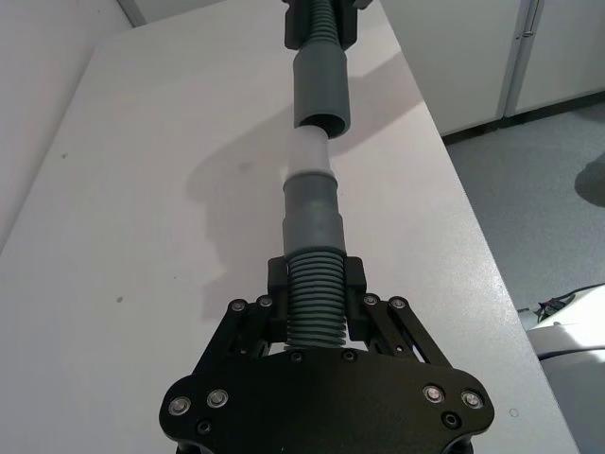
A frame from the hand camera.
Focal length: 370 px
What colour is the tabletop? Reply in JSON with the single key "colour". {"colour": "white"}
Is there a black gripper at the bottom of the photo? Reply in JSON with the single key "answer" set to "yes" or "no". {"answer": "yes"}
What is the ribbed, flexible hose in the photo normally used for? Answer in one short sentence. A ribbed, flexible hose is normally used to carry air or fluid, or to protect cables.
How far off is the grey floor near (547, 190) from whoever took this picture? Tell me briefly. The estimated depth of the grey floor near (547, 190) from the camera is 112.2 centimetres.
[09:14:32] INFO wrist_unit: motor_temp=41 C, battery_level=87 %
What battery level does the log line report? 87 %
